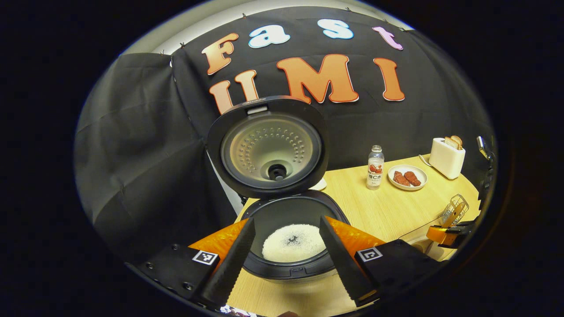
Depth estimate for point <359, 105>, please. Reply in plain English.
The photo places point <359, 105> at a depth of 557 mm.
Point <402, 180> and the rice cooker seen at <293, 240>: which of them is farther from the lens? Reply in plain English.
When point <402, 180> and the rice cooker seen at <293, 240> are compared by camera distance, the farther is point <402, 180>.
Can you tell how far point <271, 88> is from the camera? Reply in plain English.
Point <271, 88> is at a depth of 600 mm.
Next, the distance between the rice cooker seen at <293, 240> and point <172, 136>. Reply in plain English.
Between the rice cooker seen at <293, 240> and point <172, 136>, the distance is 831 mm.
